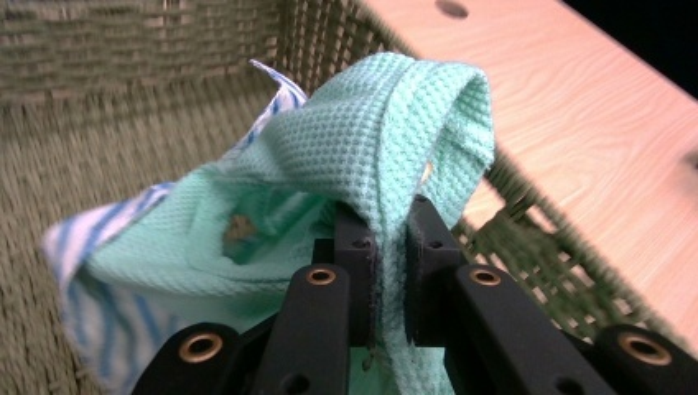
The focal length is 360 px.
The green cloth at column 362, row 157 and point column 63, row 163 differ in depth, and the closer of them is the green cloth at column 362, row 157.
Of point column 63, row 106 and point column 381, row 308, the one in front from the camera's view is point column 381, row 308.
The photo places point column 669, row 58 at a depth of 76.9cm.
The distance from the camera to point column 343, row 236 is 8.3cm.
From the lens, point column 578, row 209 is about 32.3cm away.
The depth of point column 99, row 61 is 24.6cm.
